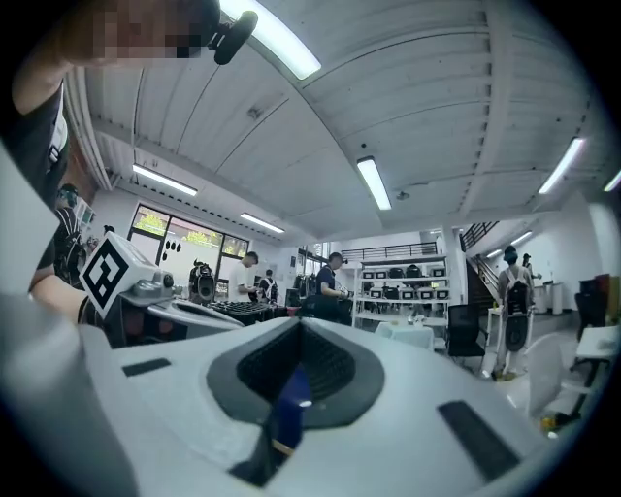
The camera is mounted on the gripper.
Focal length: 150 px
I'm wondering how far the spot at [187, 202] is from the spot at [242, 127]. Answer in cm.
About 266.9 cm.
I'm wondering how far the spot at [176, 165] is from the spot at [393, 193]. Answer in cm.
About 351.1 cm.
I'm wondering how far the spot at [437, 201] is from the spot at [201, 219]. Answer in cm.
About 541.3 cm.
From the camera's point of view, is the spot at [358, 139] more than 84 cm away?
Yes
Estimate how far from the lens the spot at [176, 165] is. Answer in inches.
Approximately 62.9 in.
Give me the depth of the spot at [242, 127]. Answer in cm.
Looks like 132.9 cm.
